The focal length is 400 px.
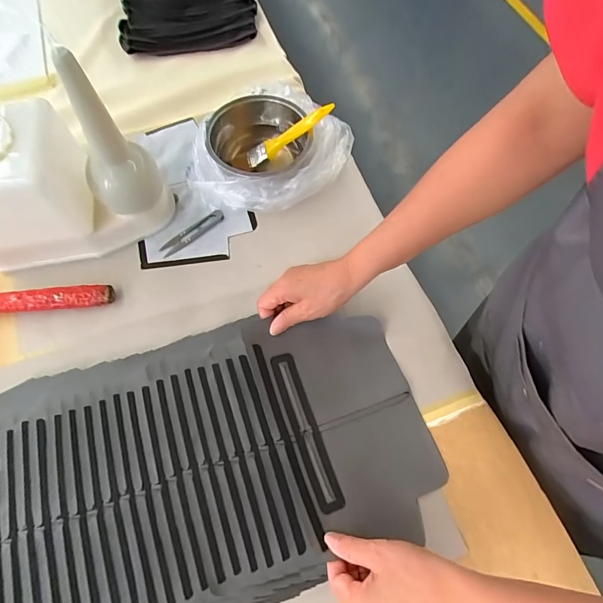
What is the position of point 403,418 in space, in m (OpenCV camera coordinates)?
(0.120, 0.138, 0.471)

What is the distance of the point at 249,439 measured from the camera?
45.2cm

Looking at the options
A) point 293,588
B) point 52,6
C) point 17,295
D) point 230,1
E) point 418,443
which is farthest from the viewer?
point 52,6

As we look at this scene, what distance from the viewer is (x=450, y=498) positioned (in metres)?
0.44

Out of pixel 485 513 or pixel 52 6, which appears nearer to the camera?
pixel 485 513

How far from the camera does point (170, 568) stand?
411 mm

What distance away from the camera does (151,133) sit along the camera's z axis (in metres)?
0.65

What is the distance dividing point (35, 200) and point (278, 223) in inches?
11.75

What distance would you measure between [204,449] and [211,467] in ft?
0.07

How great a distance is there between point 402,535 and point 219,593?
0.634ft

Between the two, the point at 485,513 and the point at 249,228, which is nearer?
the point at 485,513

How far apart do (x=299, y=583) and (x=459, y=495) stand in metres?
0.19

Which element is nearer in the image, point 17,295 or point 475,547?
point 475,547

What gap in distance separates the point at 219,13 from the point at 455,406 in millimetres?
788

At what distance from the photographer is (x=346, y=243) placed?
617 mm

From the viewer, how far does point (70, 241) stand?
20.54 inches

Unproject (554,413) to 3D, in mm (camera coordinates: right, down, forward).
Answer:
(238, 105, 377)

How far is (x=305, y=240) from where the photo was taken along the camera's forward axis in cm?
60.3

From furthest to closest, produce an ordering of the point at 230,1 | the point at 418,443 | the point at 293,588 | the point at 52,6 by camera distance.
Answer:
the point at 52,6 → the point at 230,1 → the point at 418,443 → the point at 293,588

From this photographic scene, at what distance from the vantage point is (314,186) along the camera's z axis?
56.7 cm

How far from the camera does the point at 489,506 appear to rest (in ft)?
1.41

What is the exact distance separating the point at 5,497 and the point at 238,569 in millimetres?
268

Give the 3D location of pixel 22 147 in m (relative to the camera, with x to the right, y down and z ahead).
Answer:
(-0.303, -0.167, 0.434)
